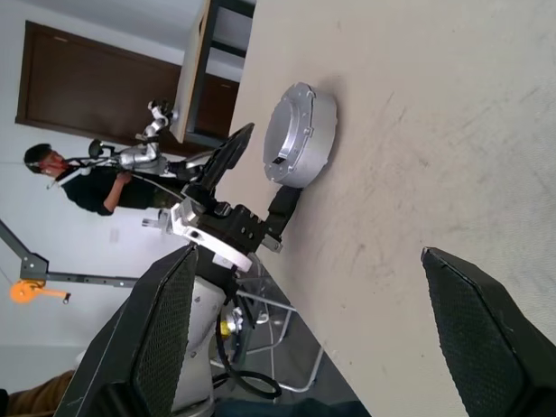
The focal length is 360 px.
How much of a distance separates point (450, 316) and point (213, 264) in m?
0.221

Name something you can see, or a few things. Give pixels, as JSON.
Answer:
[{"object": "person", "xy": [72, 183]}]

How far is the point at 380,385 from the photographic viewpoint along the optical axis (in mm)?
219

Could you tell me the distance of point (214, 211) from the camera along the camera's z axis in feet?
0.970

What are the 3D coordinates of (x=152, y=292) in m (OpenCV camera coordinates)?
(-0.027, 0.018, 0.076)

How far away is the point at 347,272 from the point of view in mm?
272

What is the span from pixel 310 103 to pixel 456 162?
143 mm

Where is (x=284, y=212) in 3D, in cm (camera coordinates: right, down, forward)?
(0.7, 0.4, 35.3)

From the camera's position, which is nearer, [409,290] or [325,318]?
[409,290]

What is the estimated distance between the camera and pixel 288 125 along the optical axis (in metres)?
0.310

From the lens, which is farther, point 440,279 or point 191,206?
point 191,206

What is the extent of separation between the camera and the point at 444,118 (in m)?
0.202

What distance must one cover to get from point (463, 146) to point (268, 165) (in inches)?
7.48

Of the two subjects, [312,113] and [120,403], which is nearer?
[120,403]

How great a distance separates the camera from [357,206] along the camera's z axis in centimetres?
26.9

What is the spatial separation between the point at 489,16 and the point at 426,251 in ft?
0.488

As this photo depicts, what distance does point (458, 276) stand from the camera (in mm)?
84

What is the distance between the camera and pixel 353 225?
27.2cm
